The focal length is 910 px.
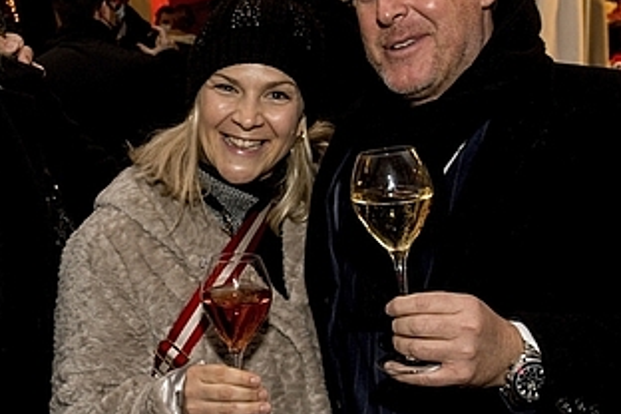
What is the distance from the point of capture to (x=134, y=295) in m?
1.67

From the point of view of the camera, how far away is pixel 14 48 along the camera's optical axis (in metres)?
2.25

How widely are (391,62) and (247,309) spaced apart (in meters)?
0.57

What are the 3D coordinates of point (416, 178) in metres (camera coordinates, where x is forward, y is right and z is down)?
(1.44, 0.16, -0.05)

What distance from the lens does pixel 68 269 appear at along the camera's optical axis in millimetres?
1677

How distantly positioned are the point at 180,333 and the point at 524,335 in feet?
1.92

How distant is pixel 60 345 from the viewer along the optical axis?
164 cm

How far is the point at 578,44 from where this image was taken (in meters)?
2.94

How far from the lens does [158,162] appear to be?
5.97 feet

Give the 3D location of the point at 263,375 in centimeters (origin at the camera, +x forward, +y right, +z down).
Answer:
(170, -9, 30)

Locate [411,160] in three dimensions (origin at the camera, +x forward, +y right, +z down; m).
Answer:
(1.43, 0.15, -0.07)

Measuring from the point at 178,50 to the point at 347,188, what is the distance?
231cm

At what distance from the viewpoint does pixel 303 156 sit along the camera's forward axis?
1.95 metres

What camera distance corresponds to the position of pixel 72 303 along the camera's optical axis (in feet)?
5.37

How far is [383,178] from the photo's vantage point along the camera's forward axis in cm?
143
